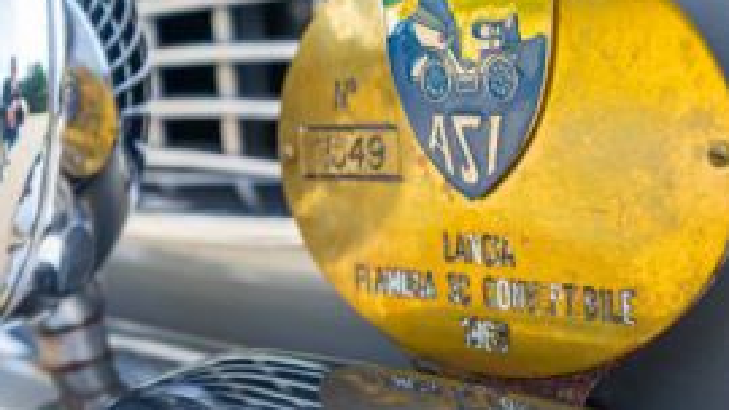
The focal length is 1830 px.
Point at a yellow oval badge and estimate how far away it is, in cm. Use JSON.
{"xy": [511, 152], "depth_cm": 46.1}
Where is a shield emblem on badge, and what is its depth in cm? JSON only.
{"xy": [471, 55], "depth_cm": 46.8}
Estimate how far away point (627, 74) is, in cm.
44.6
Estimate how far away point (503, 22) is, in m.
0.462
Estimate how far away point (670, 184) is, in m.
0.440
